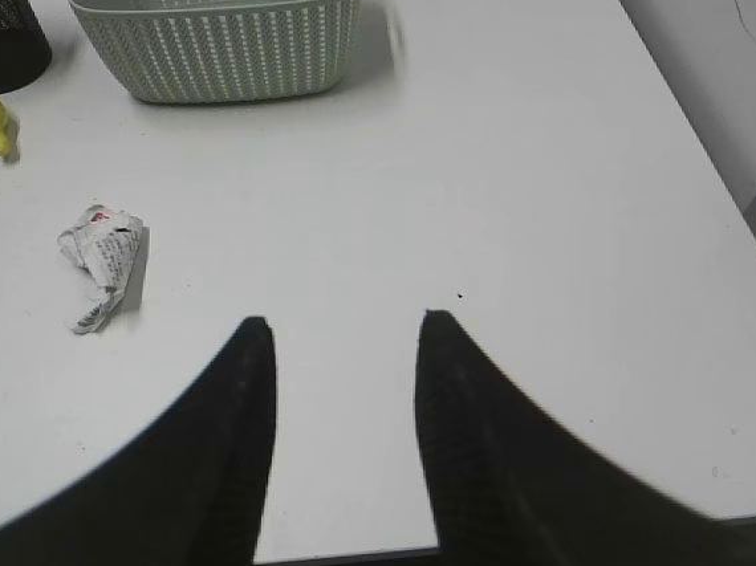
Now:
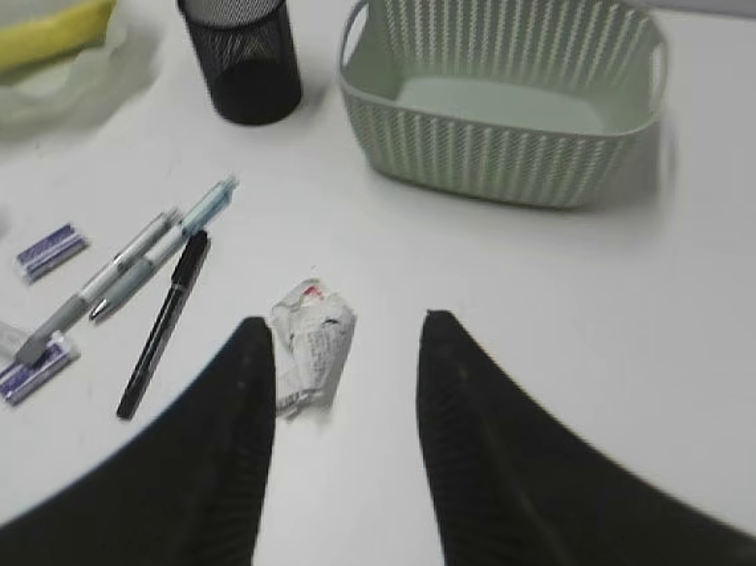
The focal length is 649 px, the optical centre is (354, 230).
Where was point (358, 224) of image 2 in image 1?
[134, 151]
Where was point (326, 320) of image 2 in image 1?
[115, 230]
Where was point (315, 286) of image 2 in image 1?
[100, 212]
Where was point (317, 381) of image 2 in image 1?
[115, 280]
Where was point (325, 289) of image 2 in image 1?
[110, 211]
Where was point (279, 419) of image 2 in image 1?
[88, 331]
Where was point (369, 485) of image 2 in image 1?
[190, 356]
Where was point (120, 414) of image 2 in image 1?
out of view
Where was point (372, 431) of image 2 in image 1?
[183, 312]
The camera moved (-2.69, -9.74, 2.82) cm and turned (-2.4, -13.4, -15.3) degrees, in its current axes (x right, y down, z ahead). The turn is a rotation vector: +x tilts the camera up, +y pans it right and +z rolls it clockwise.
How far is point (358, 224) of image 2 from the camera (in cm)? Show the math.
Match in image 1: (134, 151)
Lens distortion: small
Corrected for the turn = (134, 151) rotated by (2.4, 13.4, 15.3) degrees = (321, 94)
Parallax in y = 94 - 224 = -130 px
Pixels from centre = 94 - 230 = -136 px
Depth = (focal length · move down - pixels from centre · move ahead) / parallax = (649 · (-9.74) - (-136) · 2.82) / (-130) = (-6321.26 - (-383.52)) / (-130) = -5937.74 / (-130) = 45.7 cm
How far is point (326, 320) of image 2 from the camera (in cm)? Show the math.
Match in image 1: (115, 230)
Lens distortion: small
Corrected for the turn = (115, 230) rotated by (2.4, 13.4, 15.3) degrees = (286, 163)
Parallax in y = 163 - 320 = -157 px
Pixels from centre = 163 - 230 = -67 px
Depth = (focal length · move down - pixels from centre · move ahead) / parallax = (649 · (-9.74) - (-67) · 2.82) / (-157) = (-6321.26 - (-188.94)) / (-157) = -6132.32 / (-157) = 39.1 cm
